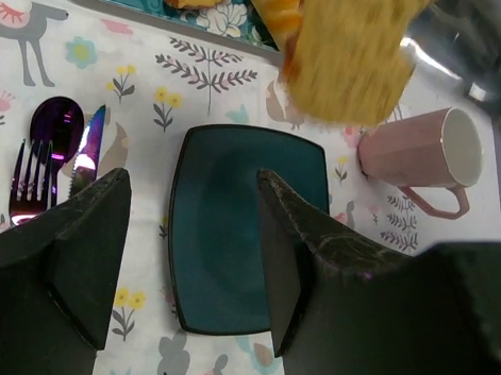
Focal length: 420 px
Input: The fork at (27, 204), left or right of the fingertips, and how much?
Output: 0.125 m left
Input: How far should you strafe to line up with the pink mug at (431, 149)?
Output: 0.230 m right
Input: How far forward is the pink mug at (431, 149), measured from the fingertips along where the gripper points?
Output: ~0.171 m
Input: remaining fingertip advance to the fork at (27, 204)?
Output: ~0.067 m
